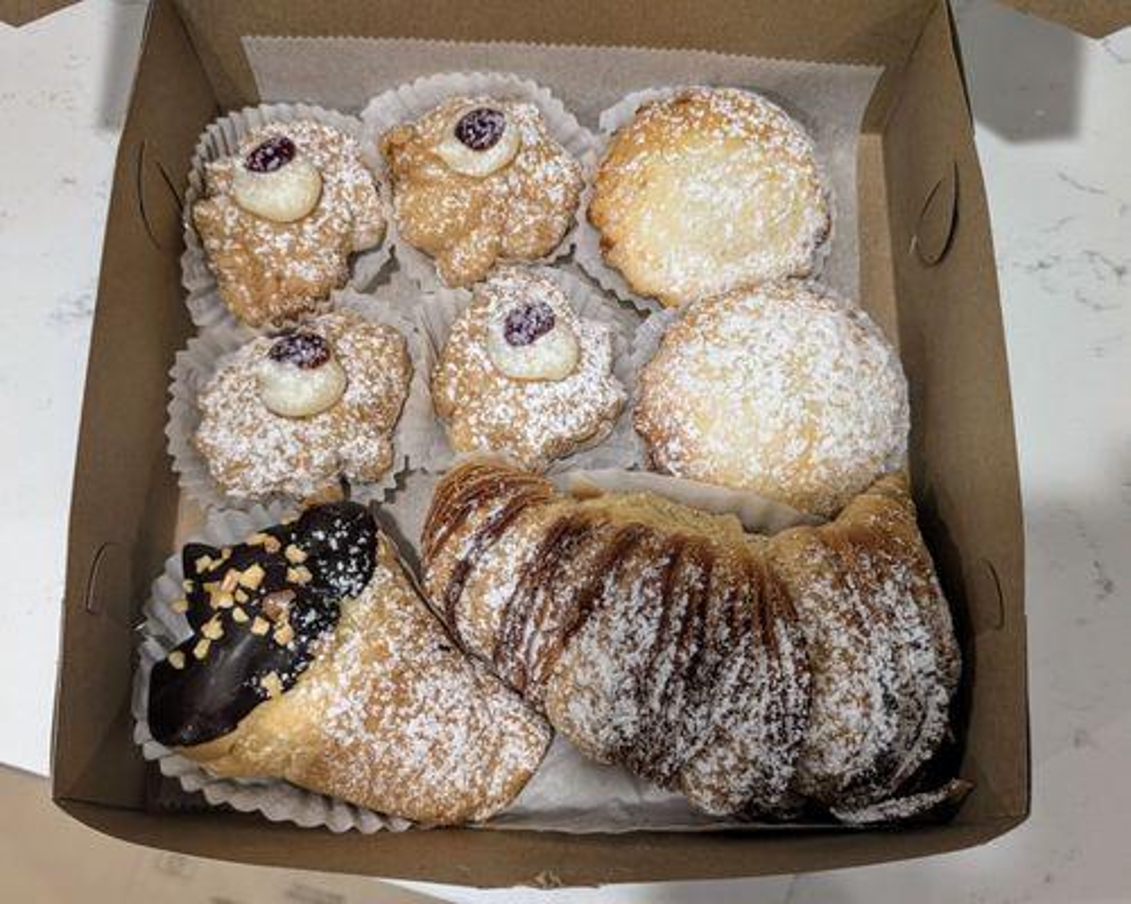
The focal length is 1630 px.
the white pleated paper liner at (188, 769) measured width (centimeters) = 8
the chocolate dipped pastry at (338, 679) measured width (centimeters) = 7
the cream filled pastry at (709, 195) measured width (centimeters) = 7
the chocolate dipped pastry at (338, 679) longest visible dimension (centimeters) = 11
the baked pastry crust at (704, 636) real-world length (centimeters) = 15
lens-to-cream filled pastry at (709, 195) distance (centimeters) = 50
